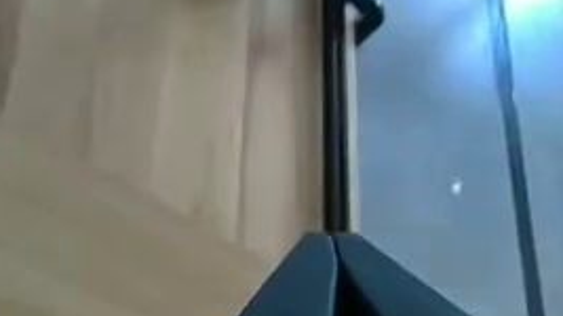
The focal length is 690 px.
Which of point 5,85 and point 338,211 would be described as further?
point 338,211

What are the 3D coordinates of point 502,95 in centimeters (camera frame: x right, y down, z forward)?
(81.9, -23.1, 255.0)

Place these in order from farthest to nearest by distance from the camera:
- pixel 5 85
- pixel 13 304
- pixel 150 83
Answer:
pixel 150 83, pixel 5 85, pixel 13 304

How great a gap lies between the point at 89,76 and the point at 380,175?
1.527 m

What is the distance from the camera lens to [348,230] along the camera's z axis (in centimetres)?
69.2

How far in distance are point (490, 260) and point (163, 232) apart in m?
1.898

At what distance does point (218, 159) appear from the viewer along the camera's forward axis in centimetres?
66.6

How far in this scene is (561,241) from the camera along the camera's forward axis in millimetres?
2405

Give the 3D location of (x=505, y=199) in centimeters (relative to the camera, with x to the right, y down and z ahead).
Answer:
(75.2, 13.8, 232.7)

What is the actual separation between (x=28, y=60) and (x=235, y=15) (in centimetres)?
23.6

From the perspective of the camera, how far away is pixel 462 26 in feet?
8.513

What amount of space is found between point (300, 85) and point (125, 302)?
0.401m

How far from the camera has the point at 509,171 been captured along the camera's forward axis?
94.52 inches

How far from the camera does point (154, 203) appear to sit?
0.449 metres

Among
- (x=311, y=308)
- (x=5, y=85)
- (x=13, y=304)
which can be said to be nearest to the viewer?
(x=311, y=308)

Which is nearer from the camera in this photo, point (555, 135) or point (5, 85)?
point (5, 85)

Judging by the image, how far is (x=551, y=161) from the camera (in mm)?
2550

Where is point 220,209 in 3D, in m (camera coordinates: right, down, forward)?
(-0.057, 0.048, 0.646)

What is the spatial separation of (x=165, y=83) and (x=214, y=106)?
53 mm

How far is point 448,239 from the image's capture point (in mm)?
2116

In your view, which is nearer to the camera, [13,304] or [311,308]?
[311,308]

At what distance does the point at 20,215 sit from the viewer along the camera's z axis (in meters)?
0.399

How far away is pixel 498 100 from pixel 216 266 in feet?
7.407
